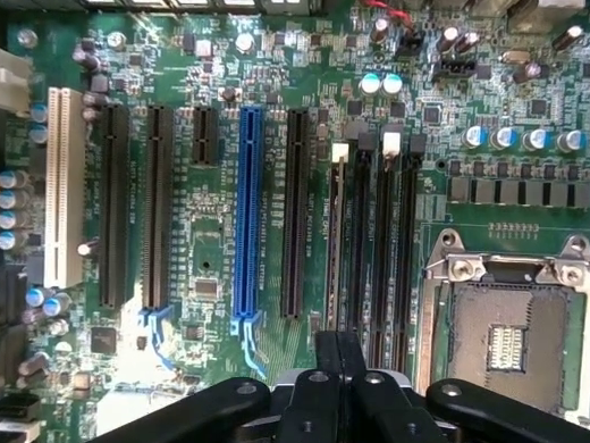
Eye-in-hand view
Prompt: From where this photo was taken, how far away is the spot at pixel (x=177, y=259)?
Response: 20.4 centimeters

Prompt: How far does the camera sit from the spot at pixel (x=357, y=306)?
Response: 19.7 centimeters

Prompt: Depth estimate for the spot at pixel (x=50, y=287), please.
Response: 20.5 centimeters

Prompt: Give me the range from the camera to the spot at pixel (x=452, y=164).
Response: 19.2 centimeters

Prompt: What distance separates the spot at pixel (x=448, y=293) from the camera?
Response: 19.5 centimeters

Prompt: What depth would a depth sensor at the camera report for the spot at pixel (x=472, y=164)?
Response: 19.2 centimeters

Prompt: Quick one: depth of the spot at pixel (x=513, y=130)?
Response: 18.6 centimeters

